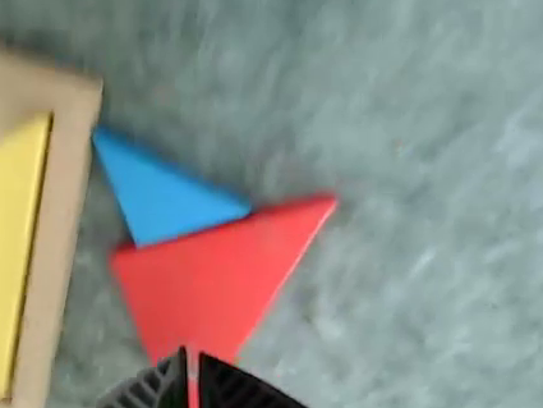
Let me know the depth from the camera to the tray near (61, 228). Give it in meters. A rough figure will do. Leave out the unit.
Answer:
0.17
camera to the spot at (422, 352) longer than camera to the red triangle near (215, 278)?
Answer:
Yes.
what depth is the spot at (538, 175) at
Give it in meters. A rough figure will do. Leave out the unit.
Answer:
0.17
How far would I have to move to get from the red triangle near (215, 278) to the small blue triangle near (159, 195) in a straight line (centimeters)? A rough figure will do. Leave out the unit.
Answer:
3
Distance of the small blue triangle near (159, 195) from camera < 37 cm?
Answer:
Yes.
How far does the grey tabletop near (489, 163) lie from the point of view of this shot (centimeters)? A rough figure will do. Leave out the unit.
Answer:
17
